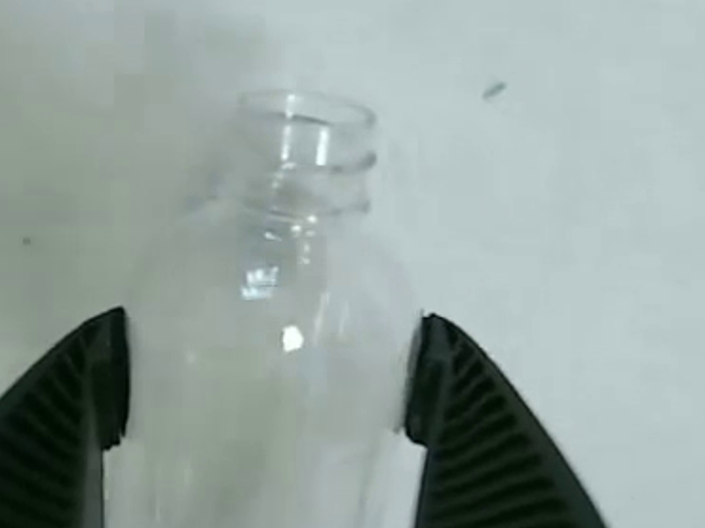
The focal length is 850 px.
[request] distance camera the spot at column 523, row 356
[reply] 158 mm.
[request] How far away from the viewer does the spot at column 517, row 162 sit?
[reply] 143 mm.
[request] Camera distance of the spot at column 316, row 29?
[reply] 132 mm.
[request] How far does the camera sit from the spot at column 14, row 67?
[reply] 132 mm.
